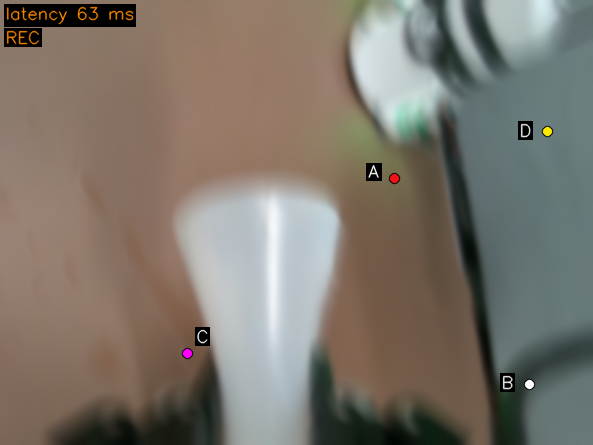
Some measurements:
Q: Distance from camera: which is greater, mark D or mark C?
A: mark D
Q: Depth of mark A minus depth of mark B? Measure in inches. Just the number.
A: 19.9
